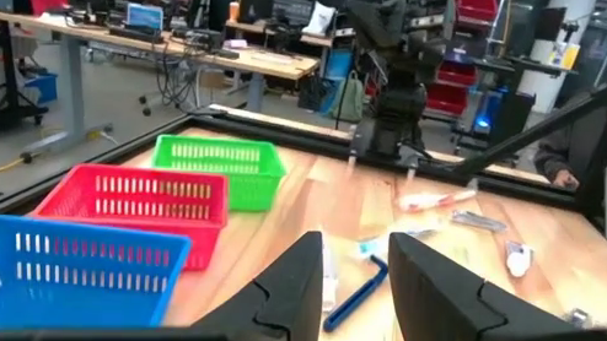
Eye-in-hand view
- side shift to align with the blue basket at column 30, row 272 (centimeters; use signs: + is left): 24.2
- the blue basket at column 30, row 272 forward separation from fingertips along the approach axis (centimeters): 17.2
